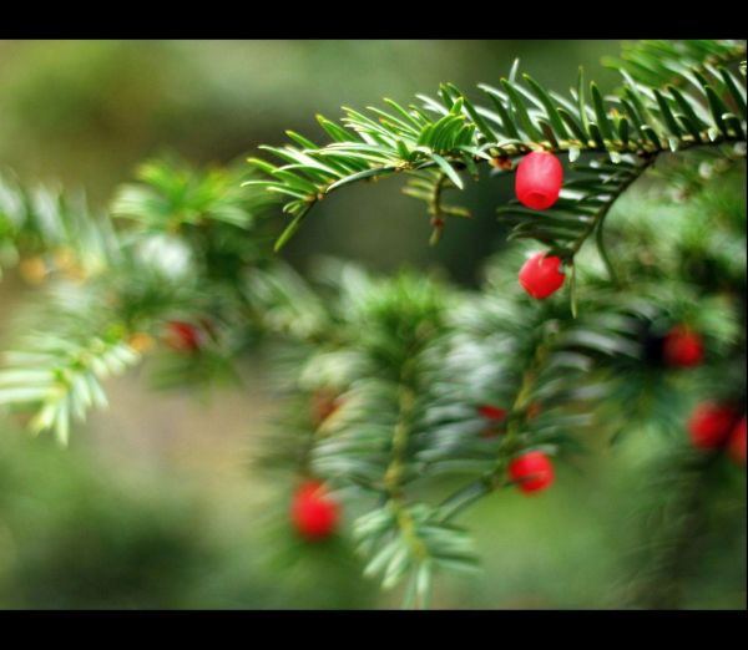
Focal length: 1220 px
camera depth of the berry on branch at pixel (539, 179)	22.1 centimetres
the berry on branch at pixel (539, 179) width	0.8 centimetres
